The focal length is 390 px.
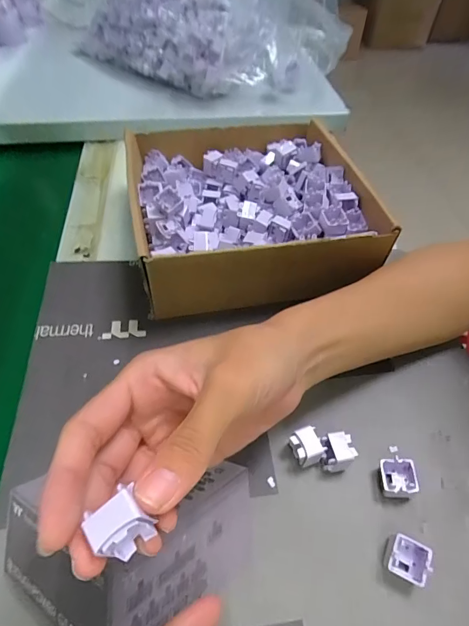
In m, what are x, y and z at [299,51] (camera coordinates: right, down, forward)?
(0.088, -0.354, 0.535)

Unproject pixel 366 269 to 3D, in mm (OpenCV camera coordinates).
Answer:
(113, -37, 332)

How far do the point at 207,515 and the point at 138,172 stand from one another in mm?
309

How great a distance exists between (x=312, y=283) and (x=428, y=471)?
163 mm

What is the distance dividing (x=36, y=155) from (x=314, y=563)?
0.540 m

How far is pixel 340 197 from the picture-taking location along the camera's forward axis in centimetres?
35.0

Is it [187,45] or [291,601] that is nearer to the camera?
[291,601]

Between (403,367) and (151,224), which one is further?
(151,224)

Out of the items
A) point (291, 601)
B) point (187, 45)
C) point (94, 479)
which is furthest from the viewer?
point (187, 45)

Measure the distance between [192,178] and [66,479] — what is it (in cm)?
35.6

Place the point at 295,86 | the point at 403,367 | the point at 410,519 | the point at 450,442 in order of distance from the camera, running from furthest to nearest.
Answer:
the point at 295,86
the point at 403,367
the point at 450,442
the point at 410,519

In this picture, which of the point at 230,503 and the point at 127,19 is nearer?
the point at 230,503

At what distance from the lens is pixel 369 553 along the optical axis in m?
0.223

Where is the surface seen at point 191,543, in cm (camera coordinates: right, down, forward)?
(-2.5, 13.4, 22.1)

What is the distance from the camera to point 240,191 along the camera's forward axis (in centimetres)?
40.9

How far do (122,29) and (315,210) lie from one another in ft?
1.401

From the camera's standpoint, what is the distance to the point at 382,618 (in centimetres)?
20.5

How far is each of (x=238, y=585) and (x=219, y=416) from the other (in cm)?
12.0

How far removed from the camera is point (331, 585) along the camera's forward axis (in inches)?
8.40

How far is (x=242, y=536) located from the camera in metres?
0.226

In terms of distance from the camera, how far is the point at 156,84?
564 millimetres

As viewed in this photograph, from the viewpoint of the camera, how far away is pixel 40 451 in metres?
0.253

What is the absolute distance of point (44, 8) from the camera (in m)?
0.699
